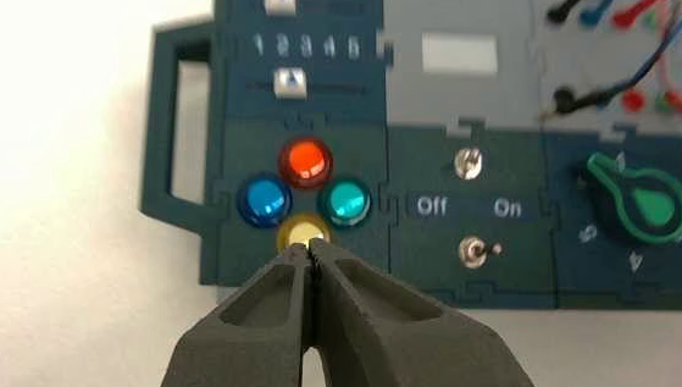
**Question:** how far away is the point at 578,94 from the camera in this shot
Reply in plain English.
**Answer:** Around 35 centimeters.

**Question:** Give the 3D distance separating the point at 51,360 and the point at 9,67. Reply in plain English.
**Answer:** It's about 22 centimeters.

**Question:** Can you tell if the point at 9,67 is more than 49 centimeters away from the camera? Answer yes or no.
**Answer:** no

**Question:** What's the depth of the point at 506,220 in this frame? Reply in plain English.
**Answer:** Roughly 33 centimeters from the viewpoint.

**Question:** From where this photo was taken, how far away is the point at 51,360? Reply in plain English.
**Answer:** 35 centimeters, roughly.

**Question:** I need to know if the point at 438,208 is closer than 53 centimeters to the camera. Answer yes or no.
**Answer:** yes

**Question:** Range to the point at 5,54? Reply in plain English.
**Answer:** Looks like 38 centimeters.

**Question:** What depth does the camera see the point at 641,16 at? Reply in plain English.
**Answer:** About 37 centimeters from the camera.

